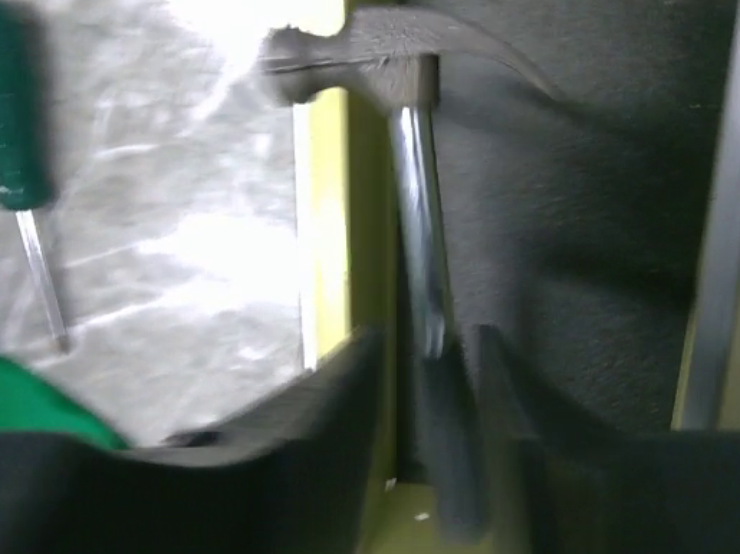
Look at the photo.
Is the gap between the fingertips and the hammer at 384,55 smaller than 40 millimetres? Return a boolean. false
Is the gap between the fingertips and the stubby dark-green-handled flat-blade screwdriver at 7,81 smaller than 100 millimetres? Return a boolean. false
